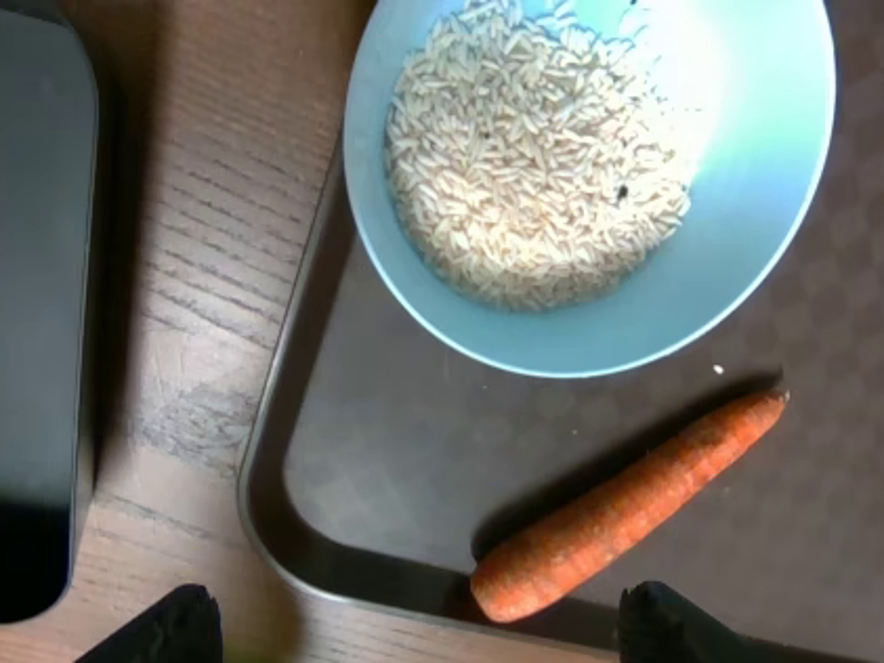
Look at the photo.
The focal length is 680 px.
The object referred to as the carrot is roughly 12.7 centimetres long.
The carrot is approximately 2.2 centimetres in width.
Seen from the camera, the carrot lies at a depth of 24.3 centimetres.
